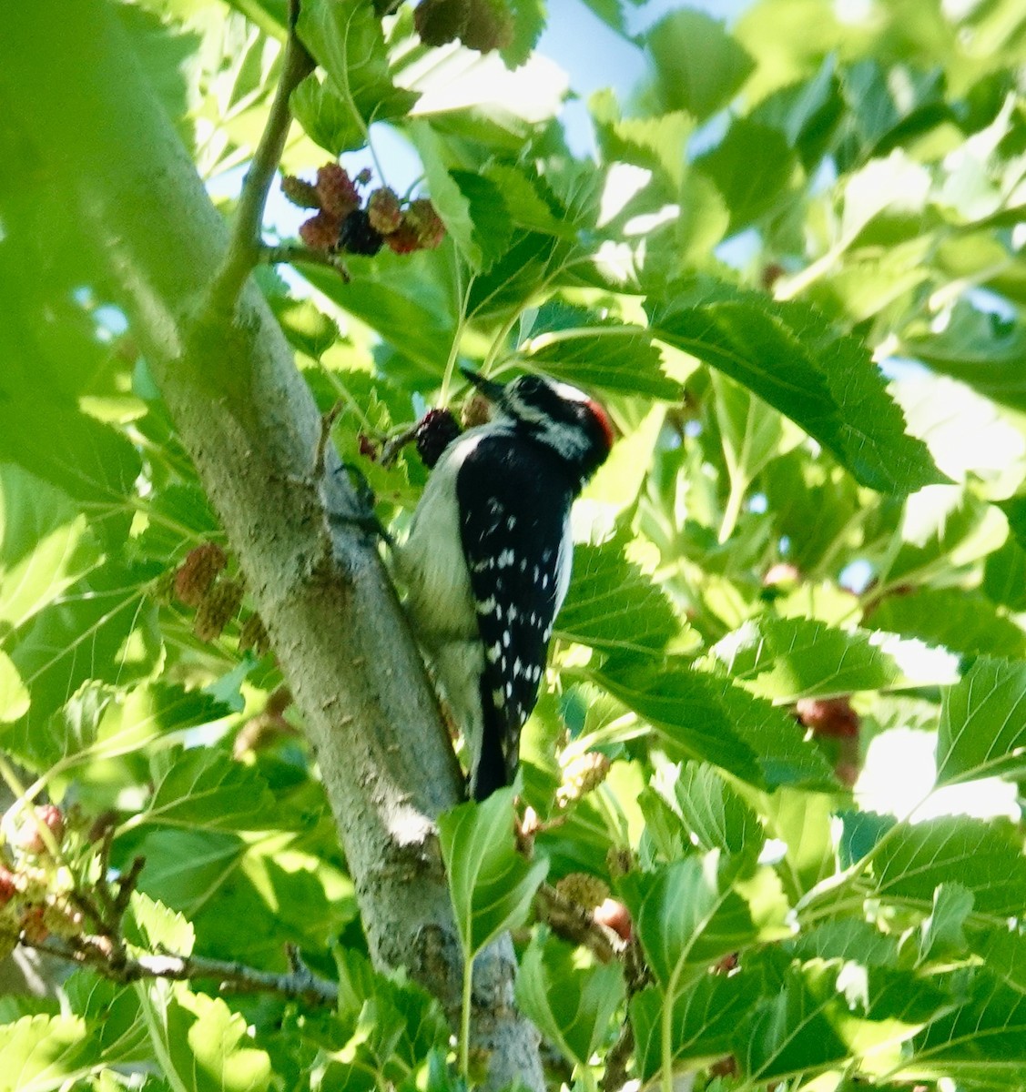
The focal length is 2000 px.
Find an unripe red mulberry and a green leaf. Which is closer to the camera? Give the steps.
Unripe red mulberry: at (199, 572), depth: about 63.0 cm
Green leaf: at (801, 377), depth: about 57.0 cm
Depths: 57.0 < 63.0
Closer to the camera: green leaf
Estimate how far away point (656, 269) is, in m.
0.583
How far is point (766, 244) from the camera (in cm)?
90.6
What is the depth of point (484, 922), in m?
0.520
